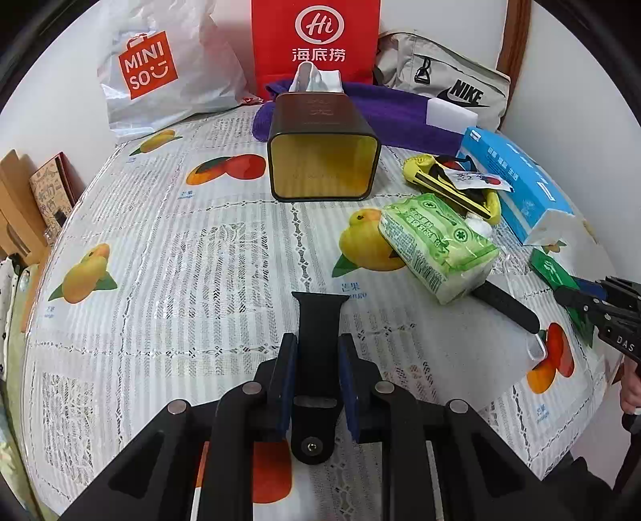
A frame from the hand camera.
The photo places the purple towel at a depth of twenty-three centimetres.
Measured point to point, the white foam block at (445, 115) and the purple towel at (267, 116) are twenty-seven centimetres apart.
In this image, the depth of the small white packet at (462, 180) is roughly nineteen centimetres.
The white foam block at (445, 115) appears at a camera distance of twenty-eight centimetres.
